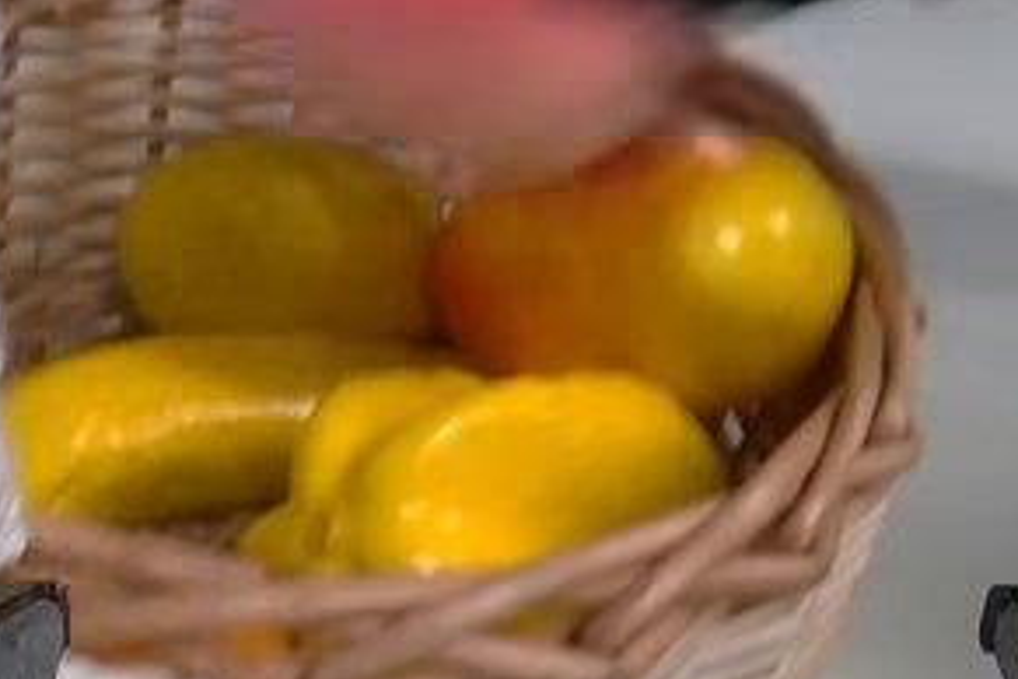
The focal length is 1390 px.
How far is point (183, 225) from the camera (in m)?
0.281
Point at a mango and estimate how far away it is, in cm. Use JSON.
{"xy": [683, 271], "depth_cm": 20.7}
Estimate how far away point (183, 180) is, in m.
0.283
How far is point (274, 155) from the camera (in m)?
0.285
